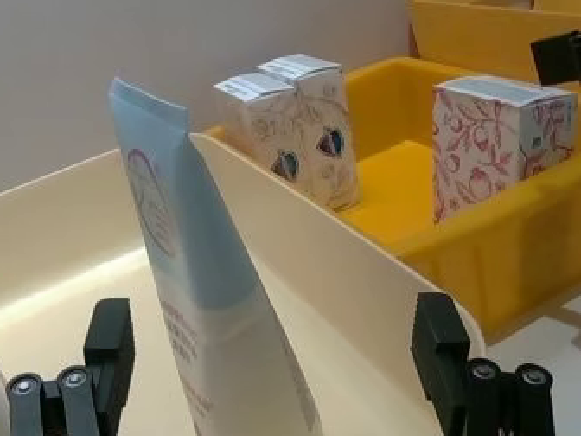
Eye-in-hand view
| the point at (178,423) z-depth | 0.339 m |
| the point at (395,429) camera distance | 0.299 m |
| camera-to-point at (102,75) distance | 0.455 m |
| the point at (400,128) behind the point at (360,310) (depth) | 0.238 m |
| range offset the point at (265,357) behind the point at (73,390) | 0.075 m |
